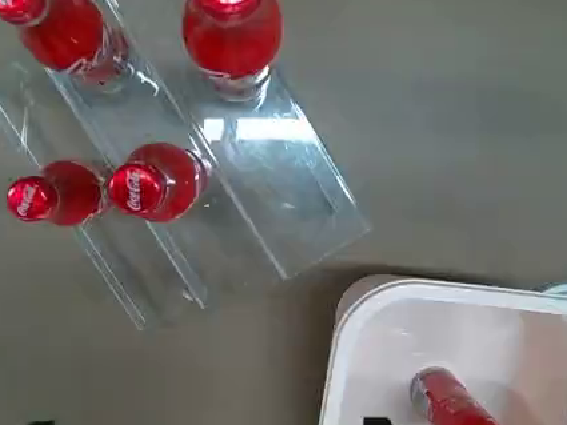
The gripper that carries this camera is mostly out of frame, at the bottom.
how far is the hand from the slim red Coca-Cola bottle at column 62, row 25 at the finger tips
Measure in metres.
0.243

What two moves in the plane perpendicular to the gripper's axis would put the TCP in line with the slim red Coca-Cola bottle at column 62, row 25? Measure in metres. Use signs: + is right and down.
-0.095, -0.161

